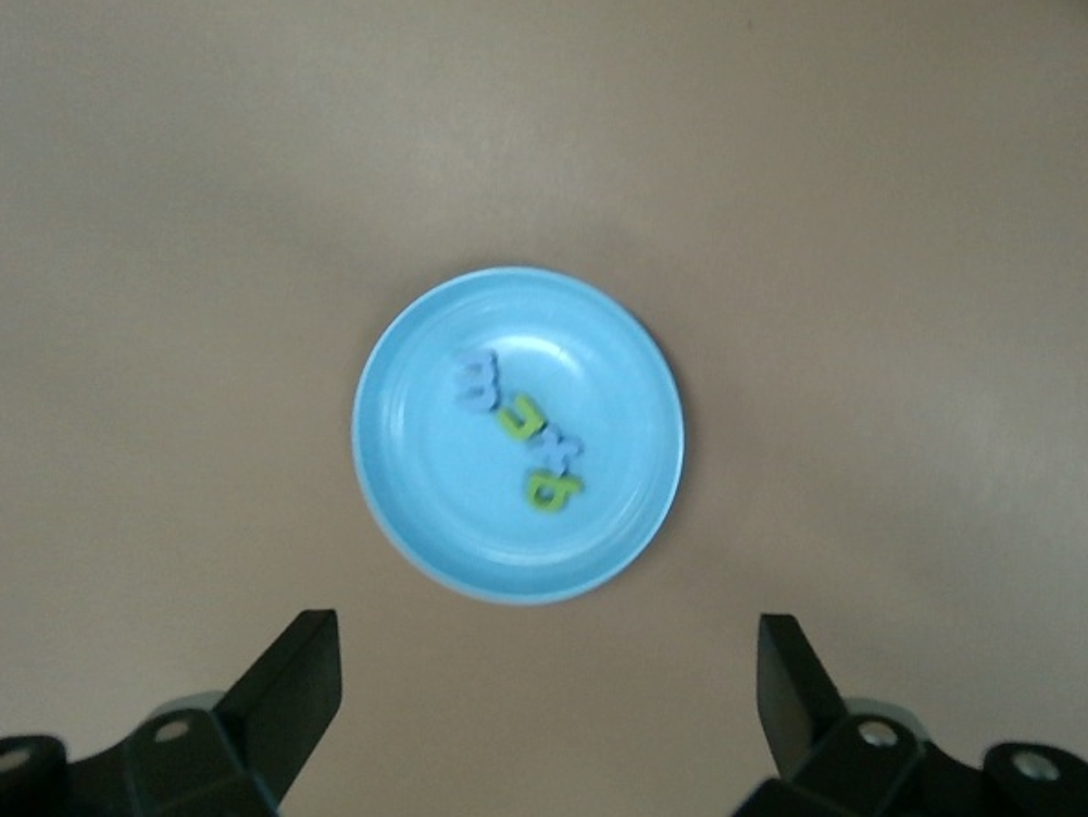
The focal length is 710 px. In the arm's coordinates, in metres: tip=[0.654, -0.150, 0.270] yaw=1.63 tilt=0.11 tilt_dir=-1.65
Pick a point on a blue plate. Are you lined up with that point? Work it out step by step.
Blue plate: pixel (520, 426)
Where the gripper would land: (626, 454)
Gap right in the picture ~ -0.065 m
Gap up in the picture ~ 0.018 m
Picture right, in the arm's axes = (cos(yaw), sin(yaw)) = (cos(1.63), sin(1.63)) = (-0.059, 0.998)
Picture up, in the arm's axes = (-sin(yaw), cos(yaw)) = (-0.998, -0.059)
Move = gap right * picture right + gap up * picture up = -0.065 * (-0.059, 0.998) + 0.018 * (-0.998, -0.059) = (-0.014, -0.066) m
Target = tip + move = (0.654, -0.150) + (-0.014, -0.066) = (0.640, -0.216) m
Distance to move = sqrt((-0.014)**2 + (-0.066)**2) = 0.067 m
Lined up (within 0.02 m)? 0.067 >= 0.02, so no
